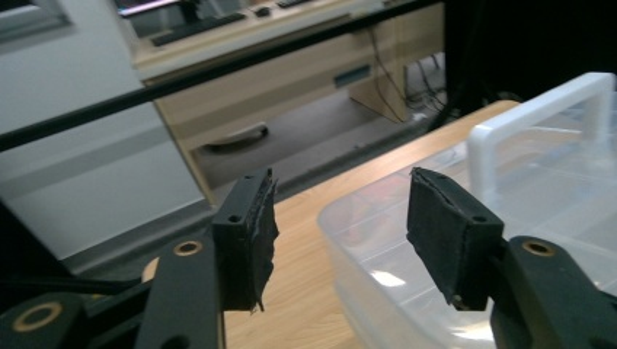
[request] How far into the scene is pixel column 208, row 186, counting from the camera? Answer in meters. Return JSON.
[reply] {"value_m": 1.717}
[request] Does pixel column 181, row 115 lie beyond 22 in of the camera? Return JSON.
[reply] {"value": true}
